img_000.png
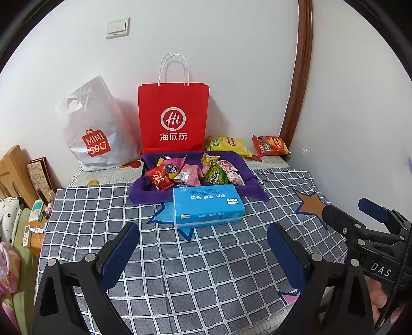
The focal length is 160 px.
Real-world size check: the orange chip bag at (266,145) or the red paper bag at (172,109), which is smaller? the orange chip bag
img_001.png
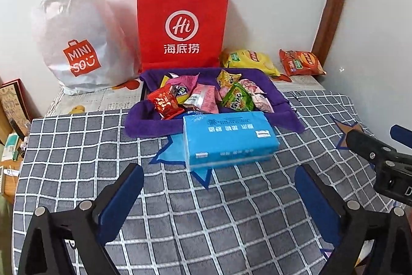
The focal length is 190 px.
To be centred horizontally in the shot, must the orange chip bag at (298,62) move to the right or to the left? left
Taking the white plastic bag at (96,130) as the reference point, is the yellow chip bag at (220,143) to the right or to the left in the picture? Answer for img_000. right
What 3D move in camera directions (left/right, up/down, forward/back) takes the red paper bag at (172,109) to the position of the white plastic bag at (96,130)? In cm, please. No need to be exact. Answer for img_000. left by 23cm, then down by 7cm, then back by 8cm
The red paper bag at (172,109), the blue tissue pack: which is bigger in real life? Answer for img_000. the red paper bag
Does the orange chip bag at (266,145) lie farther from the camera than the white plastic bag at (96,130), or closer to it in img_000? farther
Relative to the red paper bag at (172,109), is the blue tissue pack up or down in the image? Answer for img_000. down
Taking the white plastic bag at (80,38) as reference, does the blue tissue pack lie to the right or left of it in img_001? right
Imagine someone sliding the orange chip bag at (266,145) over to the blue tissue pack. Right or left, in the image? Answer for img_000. left
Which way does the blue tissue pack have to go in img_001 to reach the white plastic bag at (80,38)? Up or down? up
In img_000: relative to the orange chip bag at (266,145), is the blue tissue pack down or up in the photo down
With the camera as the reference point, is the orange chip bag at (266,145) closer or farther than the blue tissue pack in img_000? farther
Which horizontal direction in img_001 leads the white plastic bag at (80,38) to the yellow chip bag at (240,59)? right
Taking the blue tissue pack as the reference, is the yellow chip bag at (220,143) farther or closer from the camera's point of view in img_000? farther
